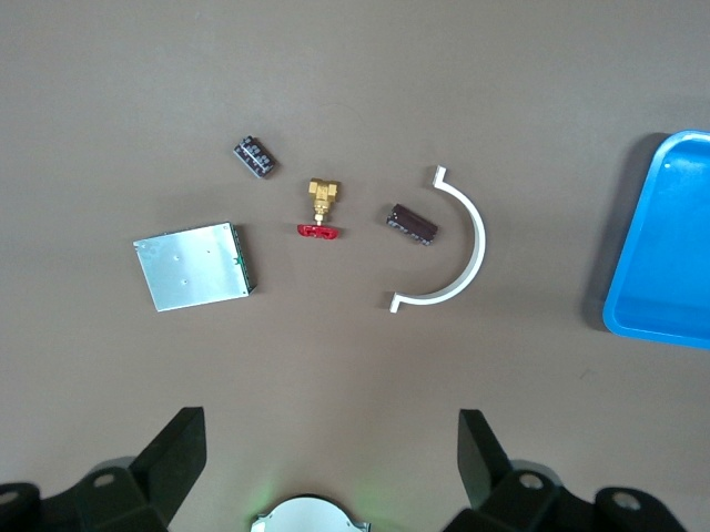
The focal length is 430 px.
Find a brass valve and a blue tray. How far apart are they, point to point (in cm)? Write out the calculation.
Brass valve: pixel (324, 191), depth ≈ 53.6 cm
Blue tray: pixel (659, 293), depth ≈ 57.7 cm
Gap across the image ≈ 46.8 cm
Depth gap = 57.7 - 53.6 = 4.1 cm
Distance = √(gap across the image² + depth gap²) = √(46.8² + 4.1²) = 47.0 cm
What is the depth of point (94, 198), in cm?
57.0
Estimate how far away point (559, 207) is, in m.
0.553
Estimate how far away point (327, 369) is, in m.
0.628
